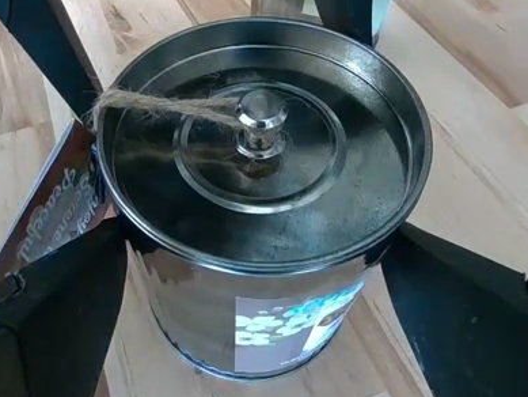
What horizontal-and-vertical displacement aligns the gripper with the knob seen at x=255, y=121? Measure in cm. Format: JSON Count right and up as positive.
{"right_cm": -0.1, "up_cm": 3.3}

